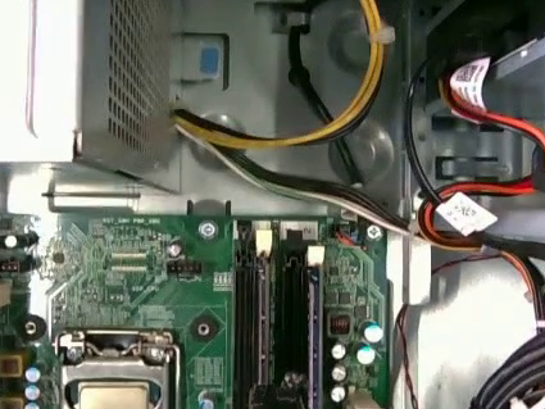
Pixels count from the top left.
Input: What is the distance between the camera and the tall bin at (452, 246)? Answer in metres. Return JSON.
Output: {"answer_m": null}
Input: From where this photo was taken, how far away is the green motherboard at (157, 278)? Answer in metres. Return JSON.
Output: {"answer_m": 0.220}
Input: Give the depth of point (457, 242) relative to the camera. Answer in metres. Return JSON.
Output: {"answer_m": 0.209}
Input: distance from camera to point (50, 151)? Answer in metres. Return JSON.
Output: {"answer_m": 0.079}
